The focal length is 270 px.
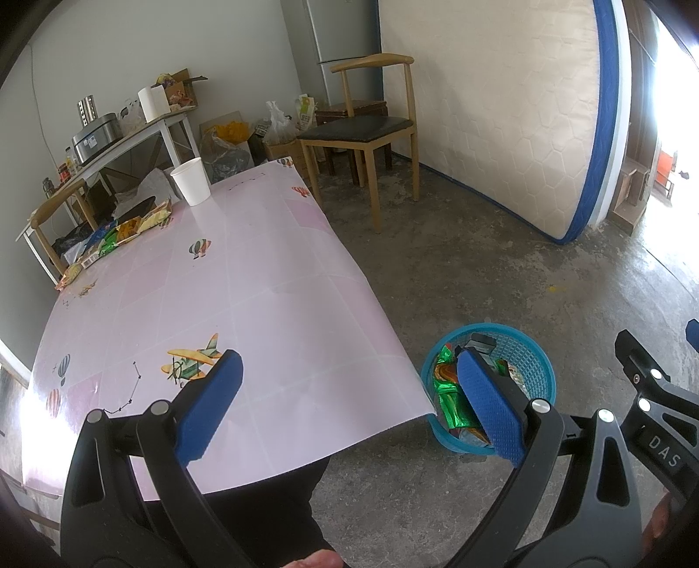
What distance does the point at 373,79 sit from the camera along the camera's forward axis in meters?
1.576

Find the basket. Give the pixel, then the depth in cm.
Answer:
(531, 354), 41.6 cm

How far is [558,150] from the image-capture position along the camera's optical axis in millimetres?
697

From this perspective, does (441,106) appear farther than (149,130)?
Yes

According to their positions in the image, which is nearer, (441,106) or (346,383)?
(346,383)

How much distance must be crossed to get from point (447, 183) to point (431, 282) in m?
0.790

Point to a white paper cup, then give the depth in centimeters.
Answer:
[192,181], 44.0 centimeters

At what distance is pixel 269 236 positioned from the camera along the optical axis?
319 millimetres

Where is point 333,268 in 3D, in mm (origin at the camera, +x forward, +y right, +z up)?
(273, -18, 10)

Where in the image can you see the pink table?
(210, 297)

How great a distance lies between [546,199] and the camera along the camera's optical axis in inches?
33.47

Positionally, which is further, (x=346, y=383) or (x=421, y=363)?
(x=421, y=363)

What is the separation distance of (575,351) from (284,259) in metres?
0.820

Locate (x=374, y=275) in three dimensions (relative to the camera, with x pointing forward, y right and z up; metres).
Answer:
(0.930, 0.079, 0.011)

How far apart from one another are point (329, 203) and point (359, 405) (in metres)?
1.317

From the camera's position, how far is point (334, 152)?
1762 mm

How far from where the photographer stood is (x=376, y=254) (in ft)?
3.305

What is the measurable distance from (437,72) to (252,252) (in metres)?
1.395

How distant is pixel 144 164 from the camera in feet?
4.980

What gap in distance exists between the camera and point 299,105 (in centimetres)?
184.2

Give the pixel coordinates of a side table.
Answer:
(127, 136)
